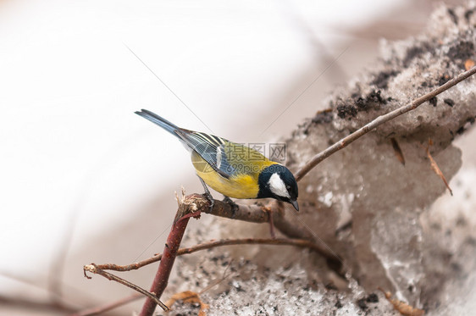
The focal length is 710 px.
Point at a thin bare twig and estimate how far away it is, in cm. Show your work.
Location: (219, 243)
Edge pixels: (96, 265), (329, 253)
Size in pixels = sqrt((329 - 96)^2 + (265 - 253)^2) = 233 px
Actual size: about 16.0 cm
Depth = focal length * actual size / size in pixels = 710 * 16.0 / 233 = 48.8 cm
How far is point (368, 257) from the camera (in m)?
0.522
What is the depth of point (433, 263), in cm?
53.5
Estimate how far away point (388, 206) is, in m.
0.516
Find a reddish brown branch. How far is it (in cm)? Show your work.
Location: (173, 246)
Edge pixels: (145, 315), (195, 194)
Size in pixels = sqrt((195 - 145)^2 + (315 - 194)^2) = 131 px
Actual size: about 7.9 cm
Depth = focal length * actual size / size in pixels = 710 * 7.9 / 131 = 42.8 cm
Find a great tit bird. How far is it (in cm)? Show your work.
Location: (232, 165)
Edge pixels: (135, 113), (296, 201)
Size in pixels = sqrt((296 - 135)^2 + (201 - 113)^2) = 183 px
Actual size: about 14.2 cm
Depth = focal length * actual size / size in pixels = 710 * 14.2 / 183 = 55.1 cm
